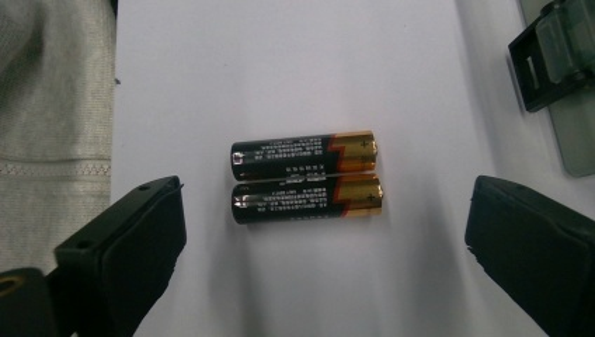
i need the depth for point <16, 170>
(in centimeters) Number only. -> 16.0
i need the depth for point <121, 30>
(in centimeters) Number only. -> 13.5
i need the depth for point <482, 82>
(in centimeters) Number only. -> 11.6
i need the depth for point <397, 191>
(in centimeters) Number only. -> 11.1
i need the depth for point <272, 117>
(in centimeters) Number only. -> 12.1
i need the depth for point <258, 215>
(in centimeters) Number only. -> 10.1
